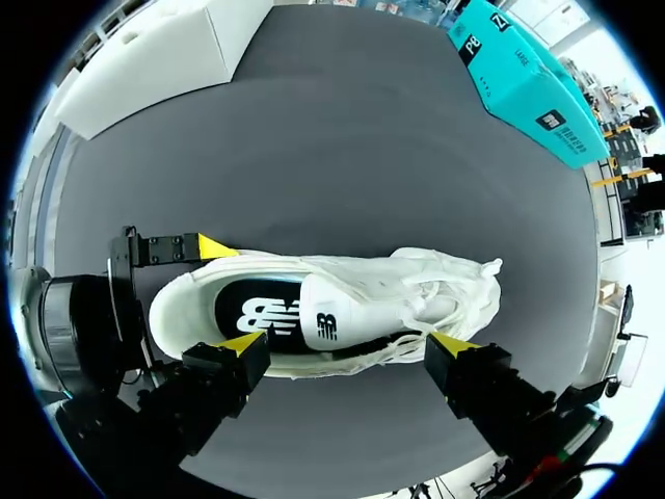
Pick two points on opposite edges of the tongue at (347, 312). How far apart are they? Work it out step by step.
True span: about 5.9 cm
Edge pixels: (300, 312), (398, 312)
Span in pixels = 398 - 300 = 98 px
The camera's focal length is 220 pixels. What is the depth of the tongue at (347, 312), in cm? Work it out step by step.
Distance from the camera = focal length * true span / span in pixels = 220 * 5.9 / 98 = 13.2 cm
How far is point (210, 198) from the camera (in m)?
0.189
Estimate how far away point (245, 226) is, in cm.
19.5
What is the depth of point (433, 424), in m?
0.226
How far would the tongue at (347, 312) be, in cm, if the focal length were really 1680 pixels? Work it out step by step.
Distance from the camera = focal length * true span / span in pixels = 1680 * 5.9 / 98 = 101.1 cm
